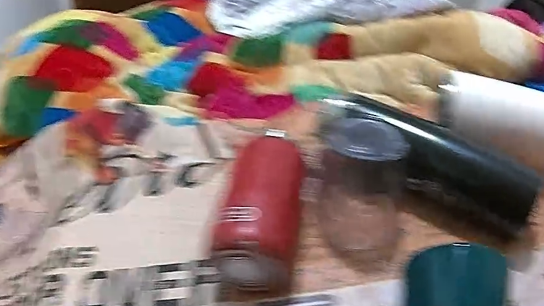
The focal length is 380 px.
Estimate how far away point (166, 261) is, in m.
0.29
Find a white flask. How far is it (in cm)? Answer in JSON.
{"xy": [504, 118], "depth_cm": 29.4}
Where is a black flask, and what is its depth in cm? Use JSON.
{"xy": [457, 182], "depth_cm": 26.8}
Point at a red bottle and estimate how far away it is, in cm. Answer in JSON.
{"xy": [260, 213], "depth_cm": 23.5}
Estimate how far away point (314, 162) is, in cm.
32.0
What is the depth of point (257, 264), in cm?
23.1
